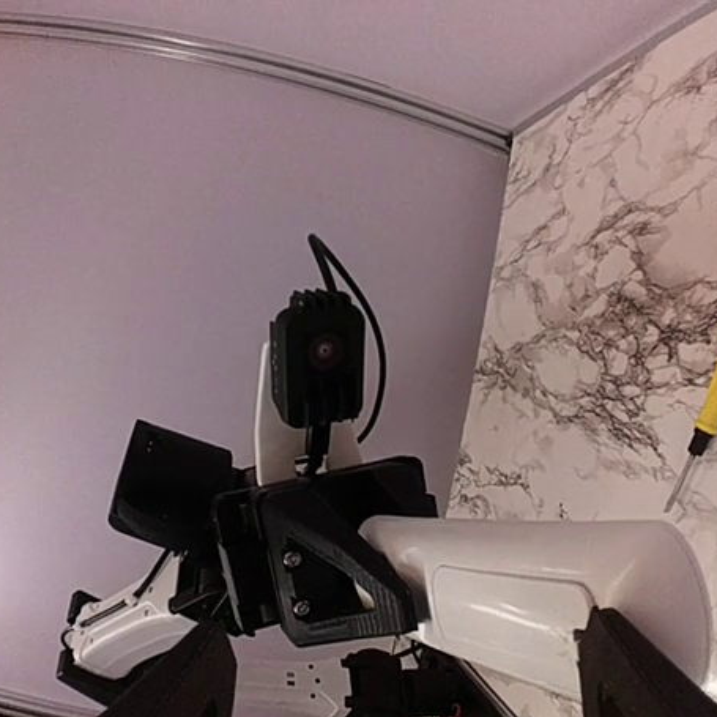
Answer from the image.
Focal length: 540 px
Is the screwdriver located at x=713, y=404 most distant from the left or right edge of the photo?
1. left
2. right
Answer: 1
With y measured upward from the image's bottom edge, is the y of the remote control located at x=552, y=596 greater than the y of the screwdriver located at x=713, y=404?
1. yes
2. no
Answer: 2
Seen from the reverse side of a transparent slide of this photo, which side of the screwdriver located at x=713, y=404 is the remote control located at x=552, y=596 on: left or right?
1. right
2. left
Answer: 1
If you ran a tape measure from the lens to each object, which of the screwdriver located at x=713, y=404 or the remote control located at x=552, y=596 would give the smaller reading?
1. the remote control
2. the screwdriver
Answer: 1
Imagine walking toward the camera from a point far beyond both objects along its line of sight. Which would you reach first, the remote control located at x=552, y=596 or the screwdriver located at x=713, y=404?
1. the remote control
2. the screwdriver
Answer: 2
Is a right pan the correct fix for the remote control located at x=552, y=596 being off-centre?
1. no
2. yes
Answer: 2
